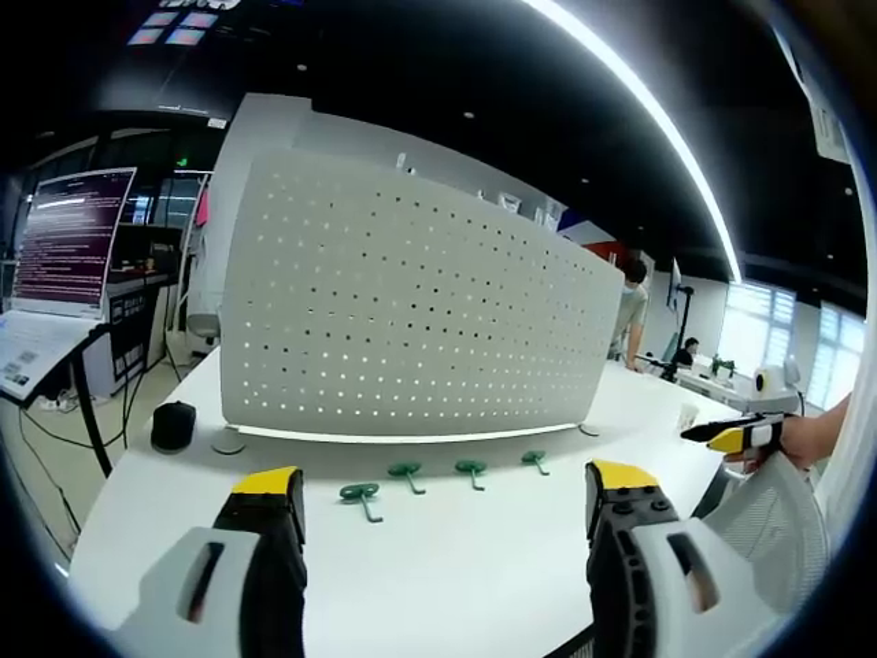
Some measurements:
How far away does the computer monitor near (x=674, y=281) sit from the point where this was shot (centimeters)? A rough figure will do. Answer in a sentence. The camera sees the computer monitor near (x=674, y=281) at a depth of 160 centimetres.
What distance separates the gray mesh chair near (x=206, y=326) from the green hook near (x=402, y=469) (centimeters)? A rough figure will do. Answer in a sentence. A straight line from the gray mesh chair near (x=206, y=326) to the green hook near (x=402, y=469) would be 180 centimetres long.
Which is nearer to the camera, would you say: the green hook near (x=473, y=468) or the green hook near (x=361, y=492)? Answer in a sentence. The green hook near (x=473, y=468) and the green hook near (x=361, y=492) differ in depth, and the closer of them is the green hook near (x=361, y=492).
